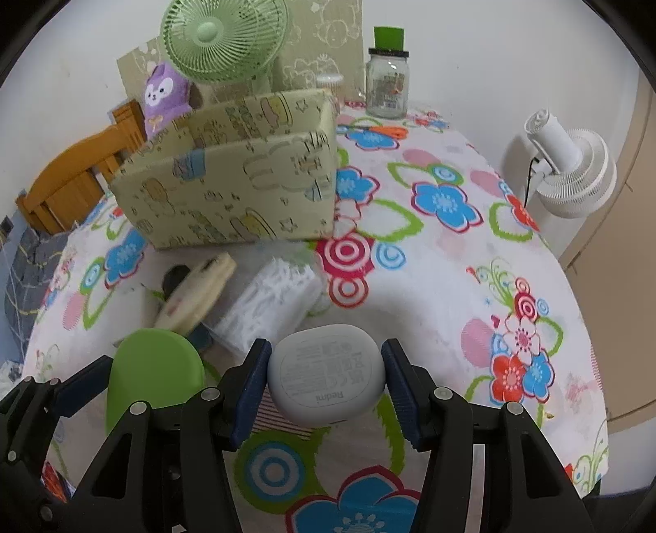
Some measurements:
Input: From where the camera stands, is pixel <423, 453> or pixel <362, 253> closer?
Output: It looks like pixel <423, 453> is nearer.
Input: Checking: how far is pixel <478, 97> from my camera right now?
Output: About 457 mm from the camera.
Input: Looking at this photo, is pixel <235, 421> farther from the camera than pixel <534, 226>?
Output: No
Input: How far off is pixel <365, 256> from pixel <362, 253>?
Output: I get 4 mm.
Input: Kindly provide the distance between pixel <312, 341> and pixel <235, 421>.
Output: About 51 mm, straight-line.
